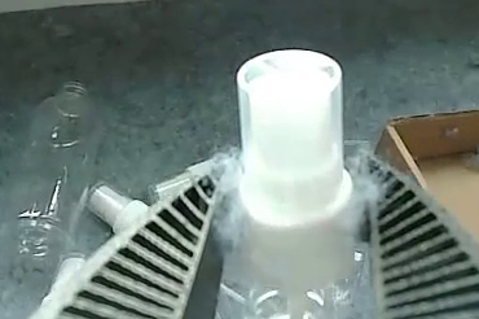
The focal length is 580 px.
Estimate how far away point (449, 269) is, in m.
0.094
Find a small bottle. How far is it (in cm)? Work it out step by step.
Pixel: (55, 182)
Edges: (21, 170), (91, 183)
Span in the image = sqrt((91 - 21)**2 + (183 - 170)**2) = 71 px
True span ~ 4.1 cm
Depth = focal length * true span / span in the image = 580 * 4.1 / 71 = 33.5 cm
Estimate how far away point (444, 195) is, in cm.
39.1
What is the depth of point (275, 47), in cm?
47.1
